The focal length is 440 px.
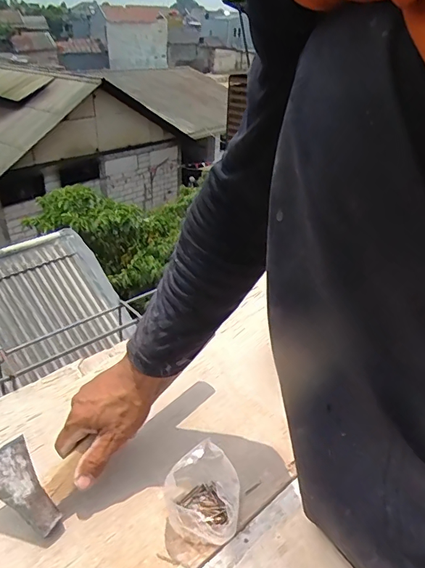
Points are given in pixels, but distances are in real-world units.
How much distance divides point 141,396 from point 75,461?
0.103 m

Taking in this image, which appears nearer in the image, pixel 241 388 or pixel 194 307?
pixel 194 307

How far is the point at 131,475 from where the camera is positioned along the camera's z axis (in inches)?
20.50

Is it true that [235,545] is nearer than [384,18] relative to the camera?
No

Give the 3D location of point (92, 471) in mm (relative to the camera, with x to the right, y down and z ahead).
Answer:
(-128, 199, 465)

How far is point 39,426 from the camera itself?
577 mm

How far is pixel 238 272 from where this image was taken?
443 millimetres

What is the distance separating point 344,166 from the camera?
0.749 ft

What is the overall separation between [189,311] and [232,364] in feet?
0.817

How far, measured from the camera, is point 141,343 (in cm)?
47.0

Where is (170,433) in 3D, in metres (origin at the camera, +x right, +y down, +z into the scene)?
(-0.055, 0.197, 0.577)

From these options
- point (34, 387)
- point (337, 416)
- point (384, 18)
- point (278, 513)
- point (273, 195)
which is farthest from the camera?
point (34, 387)

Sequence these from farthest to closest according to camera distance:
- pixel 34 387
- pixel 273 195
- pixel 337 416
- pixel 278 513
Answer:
pixel 34 387 → pixel 278 513 → pixel 337 416 → pixel 273 195

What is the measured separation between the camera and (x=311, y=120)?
0.232 meters

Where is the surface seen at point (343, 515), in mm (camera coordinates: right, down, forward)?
(102, 179, 339)

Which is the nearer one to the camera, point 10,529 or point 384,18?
point 384,18

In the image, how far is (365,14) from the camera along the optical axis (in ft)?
0.692

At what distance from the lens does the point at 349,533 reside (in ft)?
1.112

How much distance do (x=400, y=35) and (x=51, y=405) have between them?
57.9cm

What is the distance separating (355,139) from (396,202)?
4.0cm

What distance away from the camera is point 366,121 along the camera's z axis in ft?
0.706

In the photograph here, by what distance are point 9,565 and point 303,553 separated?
285 millimetres

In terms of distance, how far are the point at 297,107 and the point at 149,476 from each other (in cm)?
44.8
